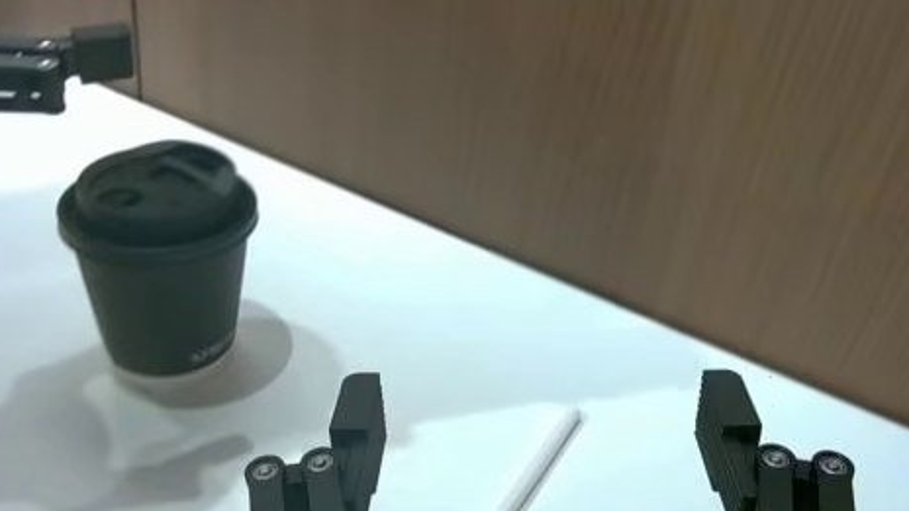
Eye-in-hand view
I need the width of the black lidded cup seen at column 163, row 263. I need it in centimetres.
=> about 8.3 cm
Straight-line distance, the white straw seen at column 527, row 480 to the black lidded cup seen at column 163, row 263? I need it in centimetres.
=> about 20.1 cm
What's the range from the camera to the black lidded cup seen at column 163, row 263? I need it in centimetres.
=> about 34.0 cm
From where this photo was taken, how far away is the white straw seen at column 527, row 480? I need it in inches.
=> about 15.0 in
